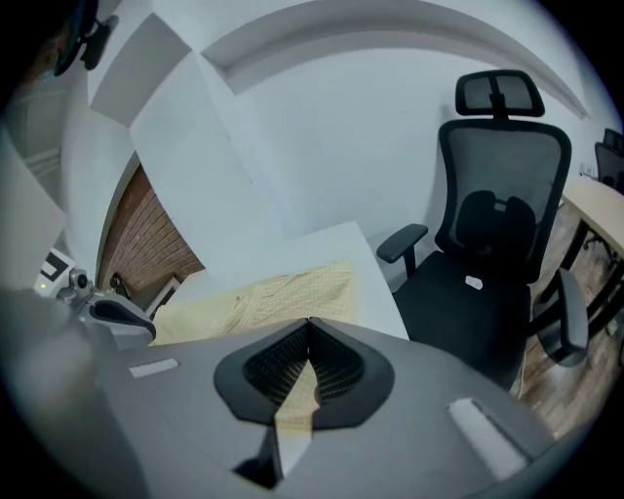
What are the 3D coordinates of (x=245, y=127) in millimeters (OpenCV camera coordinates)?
(-232, -421, 408)

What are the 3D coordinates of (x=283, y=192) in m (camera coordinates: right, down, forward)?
(-0.113, -0.219, 0.571)

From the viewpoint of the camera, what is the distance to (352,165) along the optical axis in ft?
1.672

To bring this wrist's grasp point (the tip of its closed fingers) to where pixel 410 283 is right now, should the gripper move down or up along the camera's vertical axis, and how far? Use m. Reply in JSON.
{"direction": "down", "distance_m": 0.093}

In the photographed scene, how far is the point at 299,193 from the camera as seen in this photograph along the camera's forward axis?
22.62 inches

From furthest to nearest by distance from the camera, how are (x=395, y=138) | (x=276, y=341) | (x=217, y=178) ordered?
(x=395, y=138)
(x=217, y=178)
(x=276, y=341)

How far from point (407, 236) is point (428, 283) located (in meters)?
0.220

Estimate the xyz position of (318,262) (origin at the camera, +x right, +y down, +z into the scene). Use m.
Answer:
(0.016, 0.035, 0.317)

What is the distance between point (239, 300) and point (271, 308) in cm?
9.3

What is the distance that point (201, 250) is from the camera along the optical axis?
1.735ft

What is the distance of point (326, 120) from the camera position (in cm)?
42.9

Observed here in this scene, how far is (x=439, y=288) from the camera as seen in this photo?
0.440m

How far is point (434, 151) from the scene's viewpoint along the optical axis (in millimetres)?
442

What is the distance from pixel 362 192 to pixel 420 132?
1.173 ft

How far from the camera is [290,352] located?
0.263 ft

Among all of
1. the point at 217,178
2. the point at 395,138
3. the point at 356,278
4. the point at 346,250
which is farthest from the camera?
the point at 395,138

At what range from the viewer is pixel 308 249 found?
14.91 inches

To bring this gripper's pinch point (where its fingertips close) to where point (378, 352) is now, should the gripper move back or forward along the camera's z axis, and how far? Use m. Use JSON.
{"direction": "back", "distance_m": 0.051}

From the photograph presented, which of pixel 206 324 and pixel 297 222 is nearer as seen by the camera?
pixel 206 324

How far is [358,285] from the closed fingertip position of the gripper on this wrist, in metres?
0.143

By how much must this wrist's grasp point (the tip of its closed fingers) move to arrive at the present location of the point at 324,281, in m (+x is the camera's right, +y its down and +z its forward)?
(0.028, 0.003, 0.128)

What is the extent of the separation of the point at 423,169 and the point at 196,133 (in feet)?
2.739

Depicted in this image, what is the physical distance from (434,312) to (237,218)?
0.728 meters

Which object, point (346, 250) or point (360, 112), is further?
point (360, 112)

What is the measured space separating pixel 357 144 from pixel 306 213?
34.1cm

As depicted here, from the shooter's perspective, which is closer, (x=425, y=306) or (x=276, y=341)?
(x=276, y=341)

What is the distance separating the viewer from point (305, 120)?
0.430m
